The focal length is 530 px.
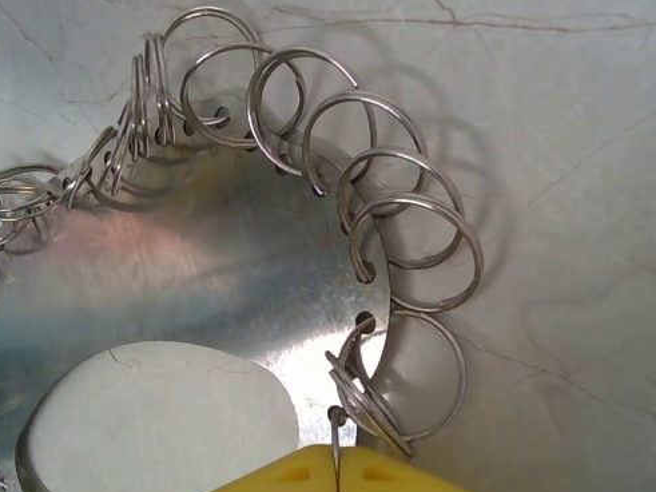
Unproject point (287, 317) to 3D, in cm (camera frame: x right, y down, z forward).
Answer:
(-0.8, 1.4, 10.5)

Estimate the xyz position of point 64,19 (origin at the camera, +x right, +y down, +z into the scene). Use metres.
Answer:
(-0.070, -0.060, 0.143)

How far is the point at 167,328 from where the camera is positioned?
125 mm

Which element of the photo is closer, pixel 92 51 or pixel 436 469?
pixel 436 469

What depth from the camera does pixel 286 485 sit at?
7.5 centimetres

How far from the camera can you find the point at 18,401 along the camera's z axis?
0.16m

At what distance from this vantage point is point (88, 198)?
13.7 cm

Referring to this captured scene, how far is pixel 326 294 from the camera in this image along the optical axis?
10.0 cm

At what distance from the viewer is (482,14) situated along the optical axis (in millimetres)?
85

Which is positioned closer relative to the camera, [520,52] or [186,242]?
[520,52]

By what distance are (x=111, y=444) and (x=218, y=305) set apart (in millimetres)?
60

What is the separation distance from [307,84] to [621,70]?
2.11 inches

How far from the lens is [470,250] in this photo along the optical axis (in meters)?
0.09

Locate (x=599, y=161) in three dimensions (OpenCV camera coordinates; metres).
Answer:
(0.040, -0.012, 0.077)

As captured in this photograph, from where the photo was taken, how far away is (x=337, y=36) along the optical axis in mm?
99

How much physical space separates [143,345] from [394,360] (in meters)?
0.07

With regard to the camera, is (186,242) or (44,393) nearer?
(186,242)

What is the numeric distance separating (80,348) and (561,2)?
5.43 inches

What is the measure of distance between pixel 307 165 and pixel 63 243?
0.268 feet

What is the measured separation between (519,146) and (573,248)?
0.058 ft

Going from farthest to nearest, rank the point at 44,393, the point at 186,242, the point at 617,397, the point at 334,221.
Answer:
the point at 44,393, the point at 186,242, the point at 334,221, the point at 617,397

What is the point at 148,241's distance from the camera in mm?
126

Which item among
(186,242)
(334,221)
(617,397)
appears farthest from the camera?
(186,242)
